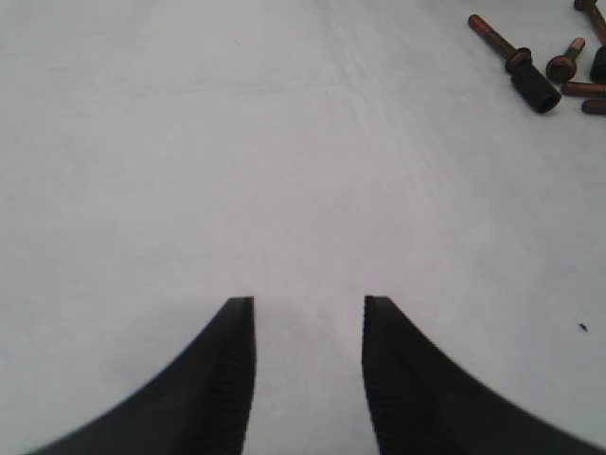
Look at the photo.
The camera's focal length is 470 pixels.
> Which has the larger depth value, the surface at (99, 115) or the surface at (230, 278)?
The surface at (99, 115)
> Can you tell how far the surface at (479, 192) is from the camera?
268 millimetres
> Depth estimate for the surface at (120, 286), please.
204 millimetres
> how much behind the surface at (240, 335) is the surface at (424, 86)
227 millimetres
> Camera distance of the surface at (436, 118)?
303 millimetres
